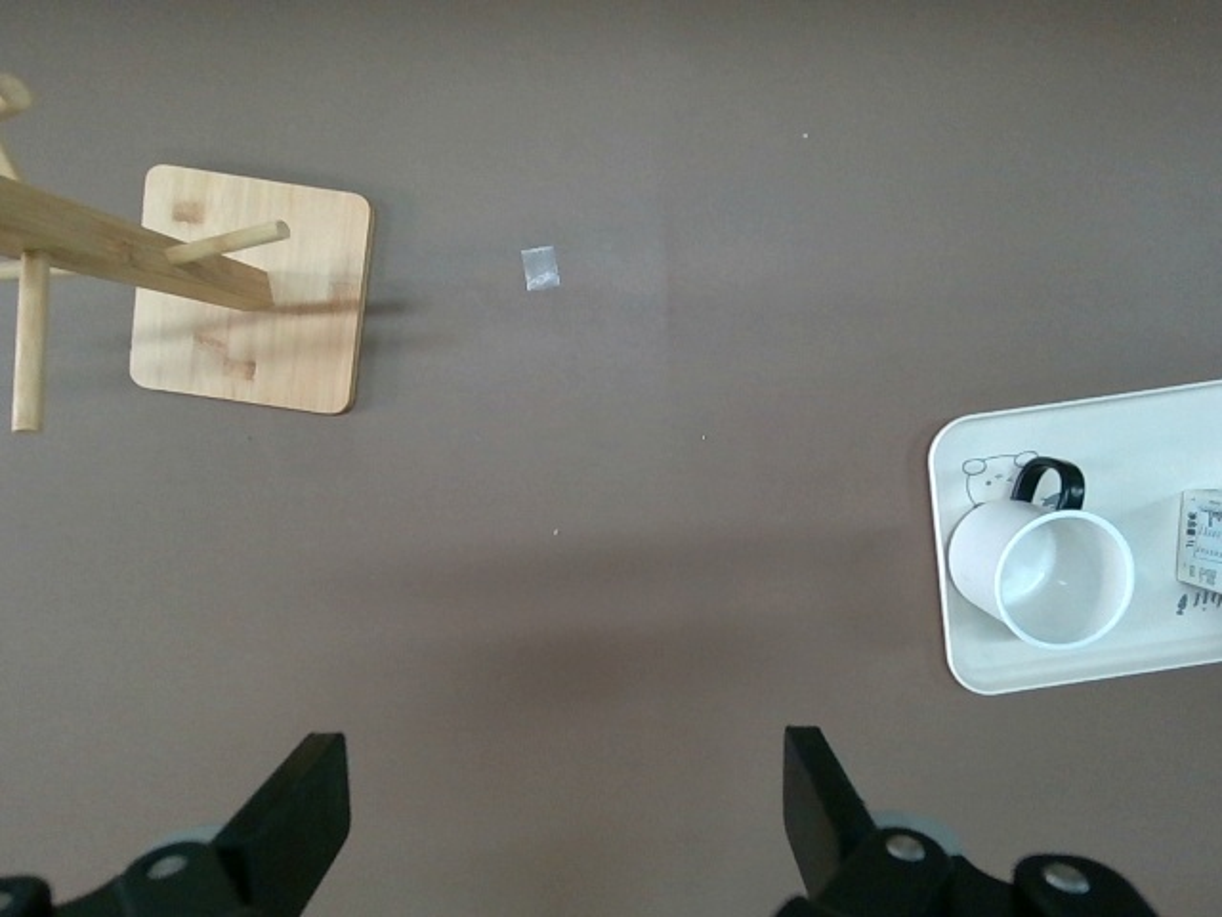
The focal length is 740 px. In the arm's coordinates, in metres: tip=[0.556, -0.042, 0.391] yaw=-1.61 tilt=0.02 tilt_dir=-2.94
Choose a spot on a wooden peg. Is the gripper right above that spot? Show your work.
Wooden peg: pixel (35, 266)
Where the gripper would land: (601, 490)
Gap right in the picture ≈ -0.223 m
Gap up in the picture ≈ 0.132 m
Picture right, in the arm's axes = (cos(yaw), sin(yaw)) = (cos(-1.61), sin(-1.61)) = (-0.039, -0.999)
Picture up, in the arm's axes = (-sin(yaw), cos(yaw)) = (0.999, -0.039)
Move = gap right · picture right + gap up · picture up = -0.223 · (-0.039, -0.999) + 0.132 · (0.999, -0.039) = (0.141, 0.218) m
Target = tip + move = (0.556, -0.042) + (0.141, 0.218) = (0.697, 0.176) m
Distance to move = √(0.141² + 0.218²) = 0.260 m
Lined up (within 0.02 m)? 0.260 ≥ 0.02, so no
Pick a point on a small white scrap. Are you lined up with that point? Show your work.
Small white scrap: pixel (541, 268)
Where the gripper would land: (601, 490)
Gap right in the picture ≈ -0.042 m
Gap up in the picture ≈ 0.166 m
Picture right, in the arm's axes = (cos(yaw), sin(yaw)) = (cos(-1.61), sin(-1.61)) = (-0.039, -0.999)
Picture up, in the arm's axes = (-sin(yaw), cos(yaw)) = (0.999, -0.039)
Move = gap right · picture right + gap up · picture up = -0.042 · (-0.039, -0.999) + 0.166 · (0.999, -0.039) = (0.167, 0.035) m
Target = tip + move = (0.556, -0.042) + (0.167, 0.035) = (0.723, -0.007) m
Distance to move = √(0.167² + 0.035²) = 0.171 m
Lined up (within 0.02 m)? 0.171 ≥ 0.02, so no
